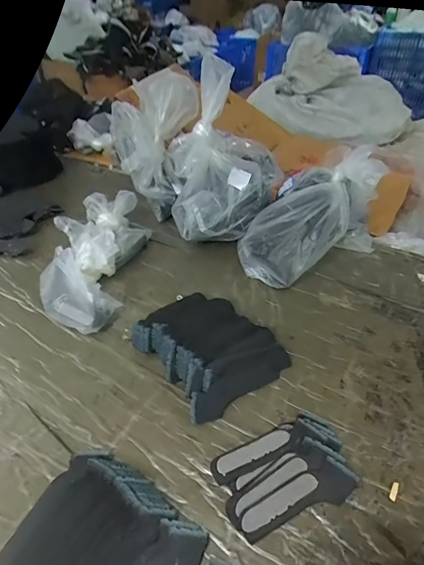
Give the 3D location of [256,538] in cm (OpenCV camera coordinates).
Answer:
(4.0, 22.9, 32.7)

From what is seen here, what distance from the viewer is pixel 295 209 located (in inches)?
22.40

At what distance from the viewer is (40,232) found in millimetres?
705

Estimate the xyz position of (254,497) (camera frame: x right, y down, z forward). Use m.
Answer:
(0.041, 0.205, 0.349)

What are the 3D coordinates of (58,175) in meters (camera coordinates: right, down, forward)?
(-0.388, -0.271, 0.926)

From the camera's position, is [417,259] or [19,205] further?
[19,205]

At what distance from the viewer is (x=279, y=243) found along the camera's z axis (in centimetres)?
52.7

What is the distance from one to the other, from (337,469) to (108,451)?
0.239m

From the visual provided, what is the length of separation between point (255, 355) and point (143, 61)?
7.824 ft

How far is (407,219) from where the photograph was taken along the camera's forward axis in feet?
2.677

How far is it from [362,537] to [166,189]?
0.594 metres

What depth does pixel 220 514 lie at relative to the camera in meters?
0.348

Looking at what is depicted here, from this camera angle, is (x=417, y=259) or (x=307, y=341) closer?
(x=307, y=341)

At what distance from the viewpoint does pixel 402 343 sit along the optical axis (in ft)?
1.605

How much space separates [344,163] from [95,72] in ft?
7.265

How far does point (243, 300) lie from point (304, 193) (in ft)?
0.677

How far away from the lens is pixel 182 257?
0.659 meters

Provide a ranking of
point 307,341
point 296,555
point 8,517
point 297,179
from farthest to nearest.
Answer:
1. point 297,179
2. point 307,341
3. point 8,517
4. point 296,555

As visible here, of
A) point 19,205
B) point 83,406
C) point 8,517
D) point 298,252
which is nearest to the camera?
point 8,517

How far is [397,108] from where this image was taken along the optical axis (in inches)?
42.08

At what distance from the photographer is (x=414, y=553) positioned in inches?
12.37

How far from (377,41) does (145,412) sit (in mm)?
1958

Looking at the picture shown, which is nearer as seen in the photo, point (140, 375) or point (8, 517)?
point (8, 517)
